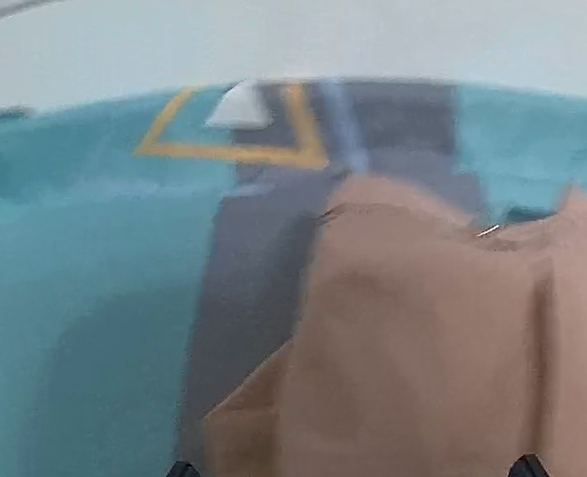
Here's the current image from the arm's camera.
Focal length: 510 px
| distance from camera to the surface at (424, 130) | 366 millimetres |
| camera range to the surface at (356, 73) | 365 millimetres |
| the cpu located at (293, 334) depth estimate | can't see any cpu |
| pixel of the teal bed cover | (2, 362) |
